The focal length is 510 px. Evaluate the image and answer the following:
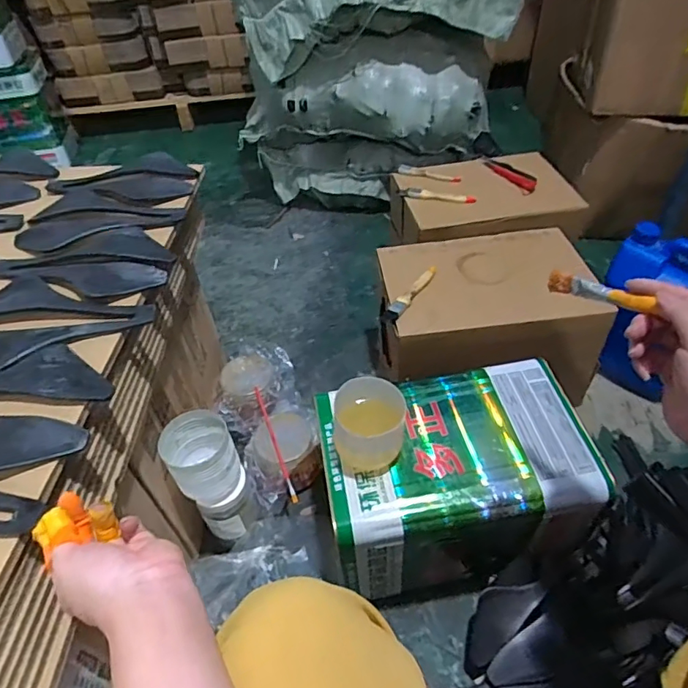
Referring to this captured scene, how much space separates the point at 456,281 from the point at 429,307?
0.296ft

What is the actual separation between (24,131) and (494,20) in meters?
1.390

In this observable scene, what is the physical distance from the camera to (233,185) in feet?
5.066

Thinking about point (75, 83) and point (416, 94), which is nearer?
point (416, 94)

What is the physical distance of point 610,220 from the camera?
112.7 cm

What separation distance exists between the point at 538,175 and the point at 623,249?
0.779ft

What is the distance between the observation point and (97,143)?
180.7 centimetres

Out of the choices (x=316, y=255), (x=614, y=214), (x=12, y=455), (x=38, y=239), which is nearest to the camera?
(x=12, y=455)

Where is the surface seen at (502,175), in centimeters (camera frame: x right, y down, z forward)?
(33.2, -35.4, 106.9)

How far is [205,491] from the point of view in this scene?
27.29 inches

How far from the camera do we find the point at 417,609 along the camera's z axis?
0.744 m

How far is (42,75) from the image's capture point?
1.581 metres

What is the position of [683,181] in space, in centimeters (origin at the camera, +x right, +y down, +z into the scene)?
(59.3, -28.5, 89.1)

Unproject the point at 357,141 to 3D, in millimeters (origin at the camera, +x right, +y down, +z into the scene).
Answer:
(36, -539, 1358)

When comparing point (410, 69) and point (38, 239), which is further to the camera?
point (410, 69)

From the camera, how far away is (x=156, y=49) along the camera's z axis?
1722 mm

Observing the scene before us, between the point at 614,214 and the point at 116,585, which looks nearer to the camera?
the point at 116,585

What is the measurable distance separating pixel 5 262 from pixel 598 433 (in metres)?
1.002

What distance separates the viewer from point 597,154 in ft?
3.675

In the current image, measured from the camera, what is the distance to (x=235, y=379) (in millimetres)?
945

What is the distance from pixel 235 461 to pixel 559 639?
478mm

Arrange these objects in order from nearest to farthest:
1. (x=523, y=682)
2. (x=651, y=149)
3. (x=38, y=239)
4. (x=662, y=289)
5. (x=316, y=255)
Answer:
(x=662, y=289) < (x=523, y=682) < (x=38, y=239) < (x=651, y=149) < (x=316, y=255)

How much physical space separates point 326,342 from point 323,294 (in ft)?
0.499
